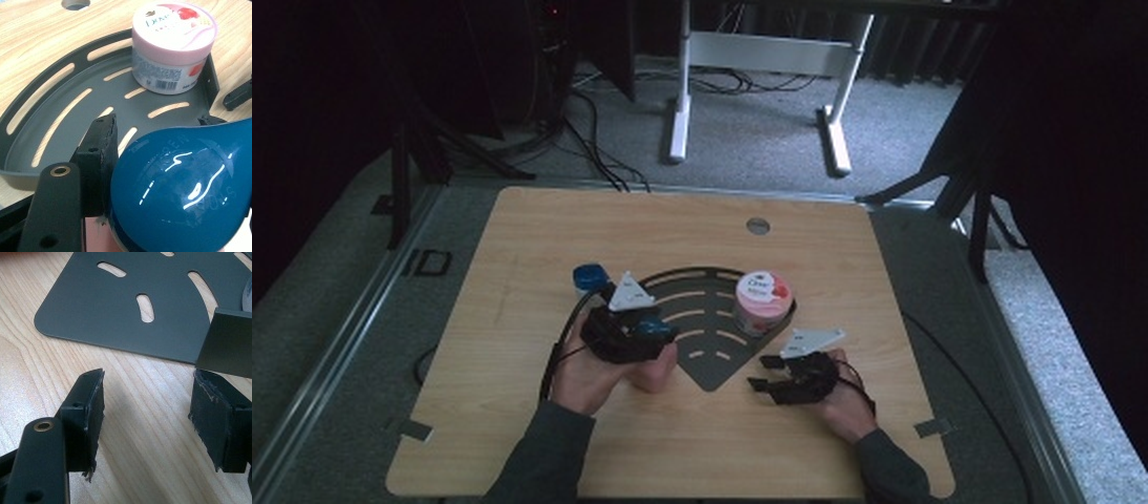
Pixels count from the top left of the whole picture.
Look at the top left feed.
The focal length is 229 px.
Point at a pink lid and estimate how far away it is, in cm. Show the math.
Position in the image: (173, 44)
Edge pixels: (132, 30), (214, 36)
Size in the image = sqrt((214 - 132)**2 + (36 - 30)**2) = 82 px
Actual size ~ 8.9 cm
Depth = focal length * actual size / size in the image = 229 * 8.9 / 82 = 24.9 cm
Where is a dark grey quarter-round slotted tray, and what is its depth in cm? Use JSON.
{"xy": [41, 130], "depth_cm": 25.4}
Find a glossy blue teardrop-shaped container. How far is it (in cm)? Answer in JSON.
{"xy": [187, 178], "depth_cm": 7.1}
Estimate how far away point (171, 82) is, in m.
0.27
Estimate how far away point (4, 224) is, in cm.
6.6
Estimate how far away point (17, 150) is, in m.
0.24
